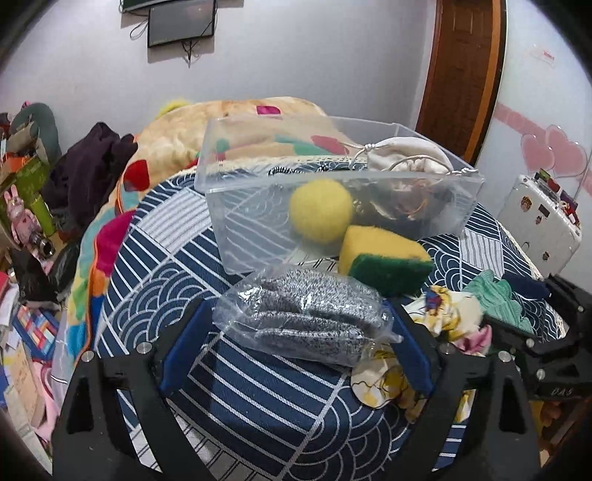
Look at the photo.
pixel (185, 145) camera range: 52.4 centimeters
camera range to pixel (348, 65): 132.6 centimeters
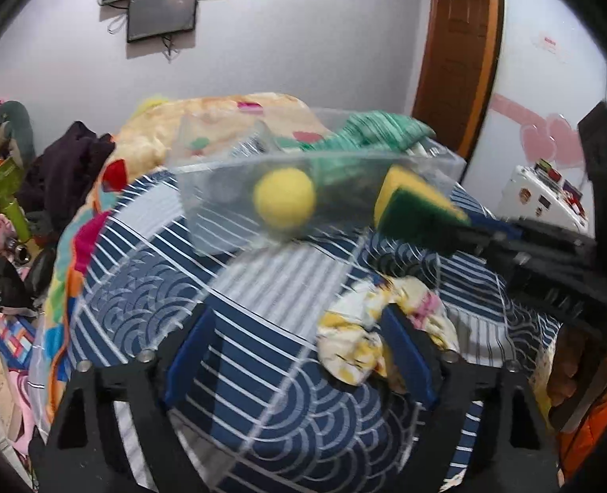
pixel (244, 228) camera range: 16.4 centimeters
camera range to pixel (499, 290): 17.1 centimeters
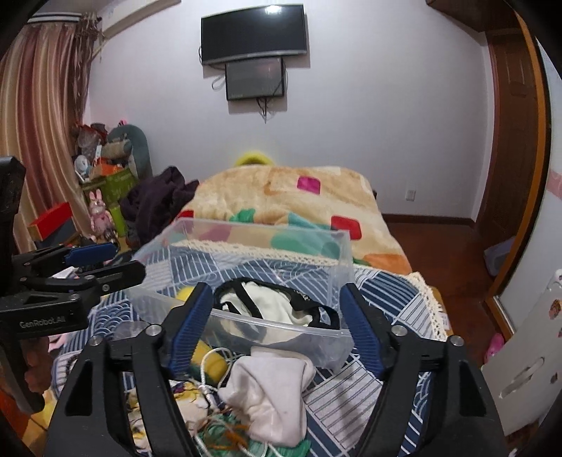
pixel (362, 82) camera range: 114.6 centimeters
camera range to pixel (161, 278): 28.3 centimeters
